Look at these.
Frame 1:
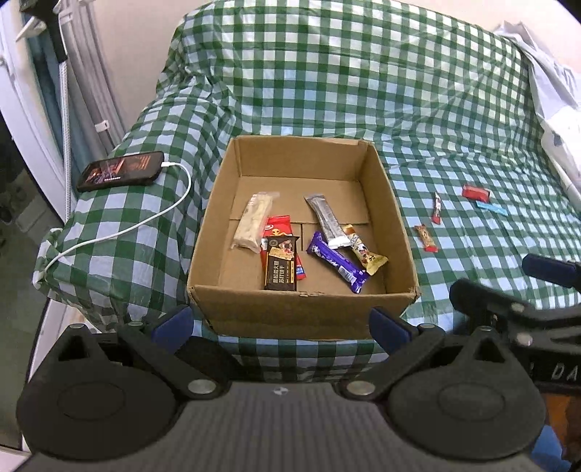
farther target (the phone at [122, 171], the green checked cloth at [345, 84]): green checked cloth
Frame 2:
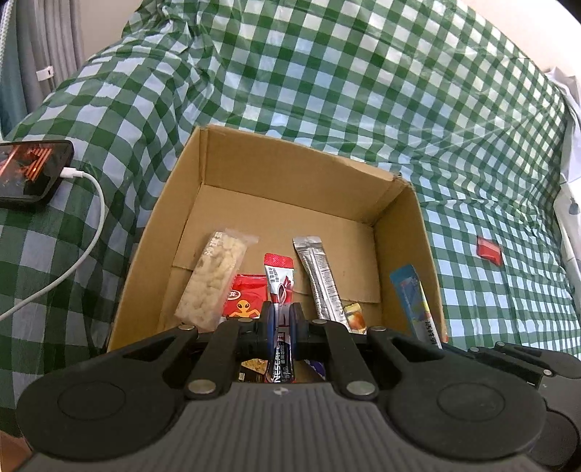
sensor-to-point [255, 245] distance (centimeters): 33.7
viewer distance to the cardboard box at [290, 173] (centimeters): 33.9
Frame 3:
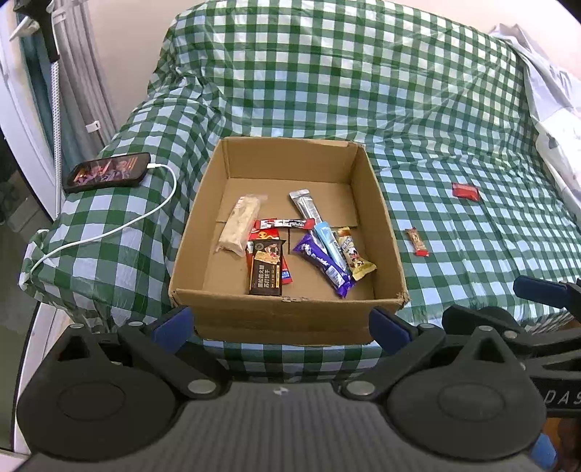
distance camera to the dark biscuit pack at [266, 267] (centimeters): 39.9
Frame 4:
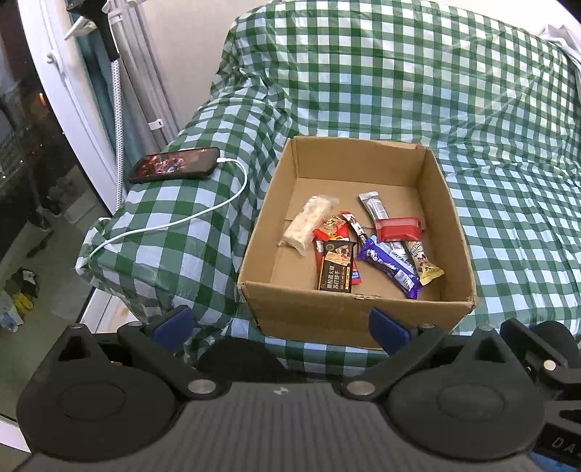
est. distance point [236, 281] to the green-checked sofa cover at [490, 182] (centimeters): 65.9
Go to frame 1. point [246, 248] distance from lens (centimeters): 45.7
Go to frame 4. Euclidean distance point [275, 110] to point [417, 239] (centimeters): 50.2
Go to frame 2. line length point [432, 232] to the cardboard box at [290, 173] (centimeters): 31.7
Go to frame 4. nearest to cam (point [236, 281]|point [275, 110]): point [236, 281]
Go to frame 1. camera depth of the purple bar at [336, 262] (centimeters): 40.8
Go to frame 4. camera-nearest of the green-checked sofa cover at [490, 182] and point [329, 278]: point [329, 278]
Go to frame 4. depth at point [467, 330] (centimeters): 33.2
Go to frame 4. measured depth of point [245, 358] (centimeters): 36.8
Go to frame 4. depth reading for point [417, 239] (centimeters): 40.1
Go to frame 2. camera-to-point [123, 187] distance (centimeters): 26.9
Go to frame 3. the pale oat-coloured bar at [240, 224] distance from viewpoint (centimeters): 44.4
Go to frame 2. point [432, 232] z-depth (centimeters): 46.9
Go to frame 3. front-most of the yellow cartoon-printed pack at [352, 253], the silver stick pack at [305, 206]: yellow cartoon-printed pack
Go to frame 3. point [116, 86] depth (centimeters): 79.1
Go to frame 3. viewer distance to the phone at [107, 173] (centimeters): 36.4
